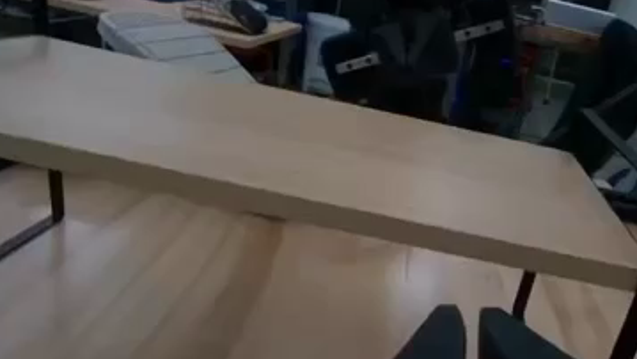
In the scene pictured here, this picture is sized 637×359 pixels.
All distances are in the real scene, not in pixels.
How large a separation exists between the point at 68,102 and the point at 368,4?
335mm

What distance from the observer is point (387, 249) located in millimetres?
552

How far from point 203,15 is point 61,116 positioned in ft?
6.832

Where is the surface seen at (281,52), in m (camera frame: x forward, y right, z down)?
(2.650, -0.148, -0.549)

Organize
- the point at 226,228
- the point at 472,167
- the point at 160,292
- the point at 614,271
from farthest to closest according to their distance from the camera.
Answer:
the point at 226,228 > the point at 160,292 > the point at 472,167 > the point at 614,271

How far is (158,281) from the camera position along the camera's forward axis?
443 millimetres

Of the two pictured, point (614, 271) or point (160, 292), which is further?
point (160, 292)

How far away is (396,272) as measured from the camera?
512mm

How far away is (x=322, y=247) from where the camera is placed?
536mm

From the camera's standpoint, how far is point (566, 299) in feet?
1.679

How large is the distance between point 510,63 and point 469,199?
31.2 cm

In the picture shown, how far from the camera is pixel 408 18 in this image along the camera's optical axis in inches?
21.68

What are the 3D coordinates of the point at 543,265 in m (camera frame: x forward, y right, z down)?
(0.253, 0.105, 0.040)

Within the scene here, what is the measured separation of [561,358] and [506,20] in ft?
1.705

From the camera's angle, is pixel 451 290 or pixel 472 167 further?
pixel 451 290

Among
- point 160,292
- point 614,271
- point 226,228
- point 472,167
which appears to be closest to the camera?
point 614,271

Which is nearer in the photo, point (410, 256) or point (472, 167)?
point (472, 167)

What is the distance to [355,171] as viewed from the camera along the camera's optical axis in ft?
1.029

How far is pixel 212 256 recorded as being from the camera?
1.603 feet

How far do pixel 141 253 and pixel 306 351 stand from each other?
0.166 m

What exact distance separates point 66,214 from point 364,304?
0.859ft

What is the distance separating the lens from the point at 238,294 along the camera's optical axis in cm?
44.3

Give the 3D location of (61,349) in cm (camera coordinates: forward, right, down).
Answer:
(36.1, -15.0, 10.2)
